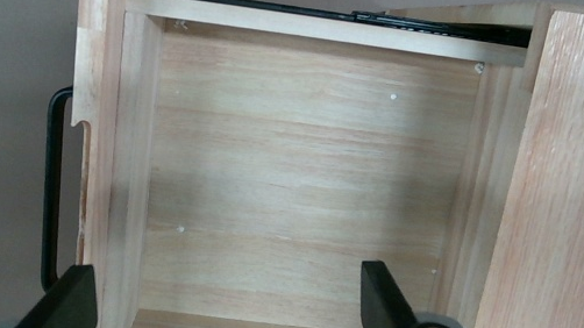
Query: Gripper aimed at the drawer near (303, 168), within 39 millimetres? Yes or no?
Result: no
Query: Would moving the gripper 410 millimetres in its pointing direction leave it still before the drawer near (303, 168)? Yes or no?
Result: no
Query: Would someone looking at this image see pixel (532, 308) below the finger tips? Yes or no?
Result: yes
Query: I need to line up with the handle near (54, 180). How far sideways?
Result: left by 137 millimetres
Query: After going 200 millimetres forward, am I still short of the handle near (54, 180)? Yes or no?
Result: no
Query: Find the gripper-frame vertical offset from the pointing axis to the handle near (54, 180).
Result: down by 30 millimetres
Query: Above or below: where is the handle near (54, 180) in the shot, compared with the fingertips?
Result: above
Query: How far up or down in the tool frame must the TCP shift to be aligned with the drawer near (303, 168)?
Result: down by 38 millimetres
